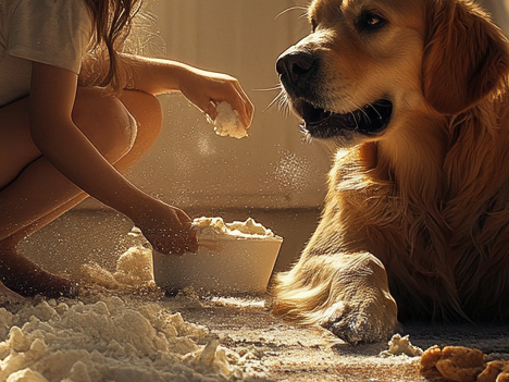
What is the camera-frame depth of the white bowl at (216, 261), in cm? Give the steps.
Opposite edges: (152, 264), (274, 264)
True span parallel to the image plane ≈ 19.9 cm
Apparent span = 274 - 152 = 122 px
Focal length ≈ 1130 px
Distance from the camera = focal length · true span / apparent span = 1130 · 19.9 / 122 = 184.3 cm
